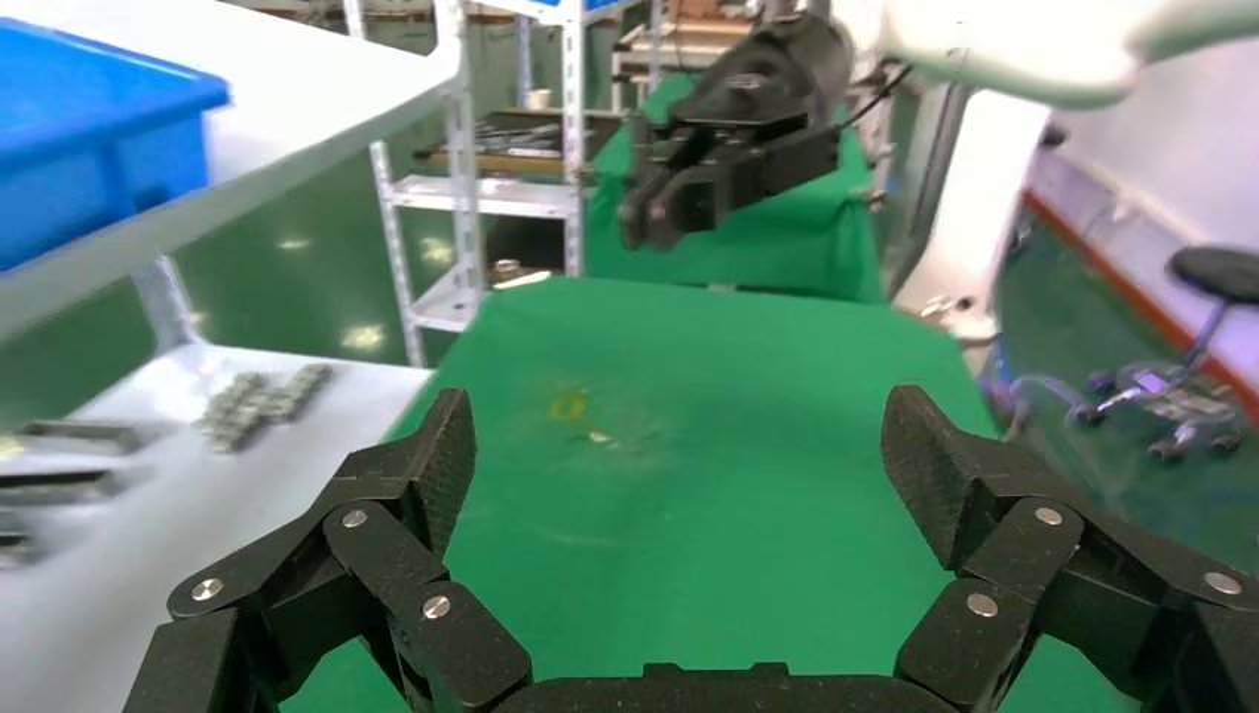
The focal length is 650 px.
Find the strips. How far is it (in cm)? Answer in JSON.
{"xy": [260, 406], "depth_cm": 74.3}
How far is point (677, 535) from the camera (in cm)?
53.5
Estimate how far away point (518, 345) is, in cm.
76.7
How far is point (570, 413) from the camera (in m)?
0.664
